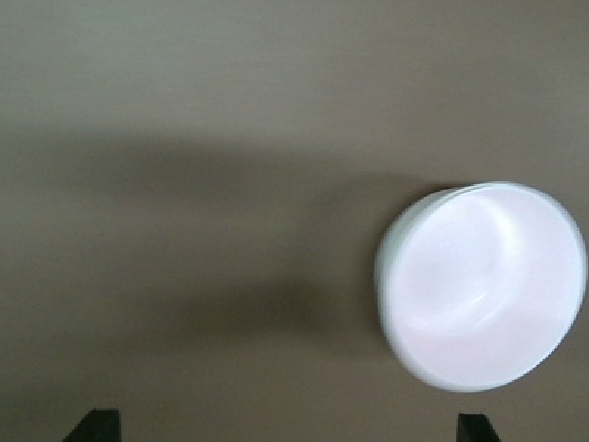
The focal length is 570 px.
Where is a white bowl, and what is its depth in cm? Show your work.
Position in the image: (480, 267)
Edge pixels: (466, 187), (499, 385)
Size in the image = sqrt((499 - 466)**2 + (385 - 187)**2) = 201 px
True size ~ 12.9 cm
Distance = focal length * true size / size in the image = 570 * 12.9 / 201 = 36.6 cm
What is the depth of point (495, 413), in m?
0.404
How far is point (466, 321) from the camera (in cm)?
36.6
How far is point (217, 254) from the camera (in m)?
0.332
